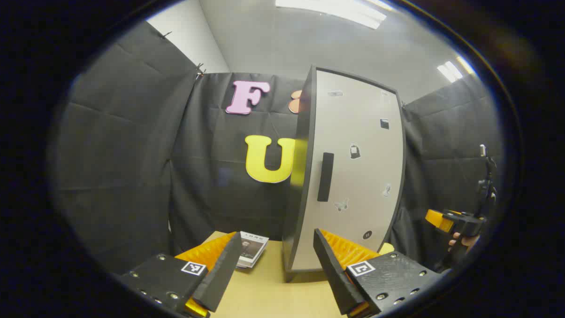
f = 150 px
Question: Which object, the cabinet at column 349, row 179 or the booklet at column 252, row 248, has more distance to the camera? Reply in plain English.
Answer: Of the cabinet at column 349, row 179 and the booklet at column 252, row 248, the more remote from the camera is the booklet.

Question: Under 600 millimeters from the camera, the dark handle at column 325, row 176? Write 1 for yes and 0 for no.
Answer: 1

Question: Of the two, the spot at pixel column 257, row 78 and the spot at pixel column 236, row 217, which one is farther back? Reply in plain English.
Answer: Of the pair the spot at pixel column 257, row 78 and the spot at pixel column 236, row 217, the one farther out is the spot at pixel column 257, row 78.

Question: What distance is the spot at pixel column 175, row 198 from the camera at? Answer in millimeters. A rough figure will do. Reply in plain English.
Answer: Relative to the camera, the spot at pixel column 175, row 198 sits at a depth of 783 millimeters.

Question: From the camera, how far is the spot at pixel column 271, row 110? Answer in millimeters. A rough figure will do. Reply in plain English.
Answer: The spot at pixel column 271, row 110 lies at roughly 1064 millimeters from the camera.

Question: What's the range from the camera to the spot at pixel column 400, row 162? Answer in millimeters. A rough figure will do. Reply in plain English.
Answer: From the viewpoint of this photo, the spot at pixel column 400, row 162 is 448 millimeters away.

